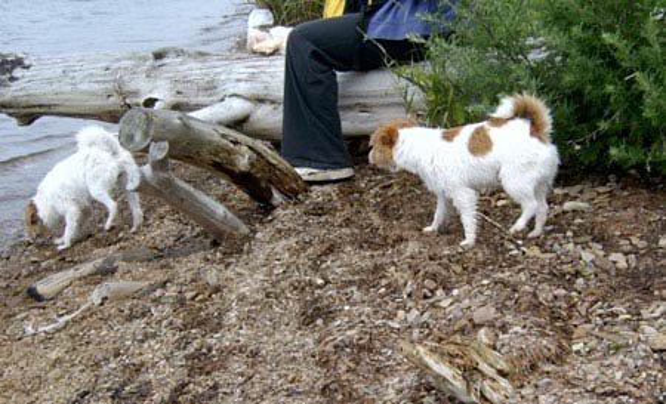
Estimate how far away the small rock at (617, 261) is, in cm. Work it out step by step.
Endpoints: (611, 253), (627, 267)
Real size ≈ 9.6 cm
Apparent size = √((627 - 611)² + (267 - 253)²) = 21 px
Focal length ≈ 910 px
Distance from the camera = focal length × real size / apparent size = 910 × 9.6 / 21 = 416.0 cm
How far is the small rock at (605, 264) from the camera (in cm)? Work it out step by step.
Endpoints: (594, 259), (615, 268)
Real size ≈ 10.1 cm
Apparent size = √((615 - 594)² + (268 - 259)²) = 23 px
Distance from the camera = focal length × real size / apparent size = 910 × 10.1 / 23 = 399.6 cm
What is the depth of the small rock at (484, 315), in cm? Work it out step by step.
Endpoints: (472, 320), (496, 309)
Real size ≈ 10.2 cm
Apparent size = √((496 - 472)² + (320 - 309)²) = 26 px
Distance from the camera = focal length × real size / apparent size = 910 × 10.2 / 26 = 357.0 cm
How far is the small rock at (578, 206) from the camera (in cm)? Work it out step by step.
Endpoints: (561, 206), (590, 205)
Real size ≈ 15.1 cm
Apparent size = √((590 - 561)² + (206 - 205)²) = 29 px
Distance from the camera = focal length × real size / apparent size = 910 × 15.1 / 29 = 473.8 cm
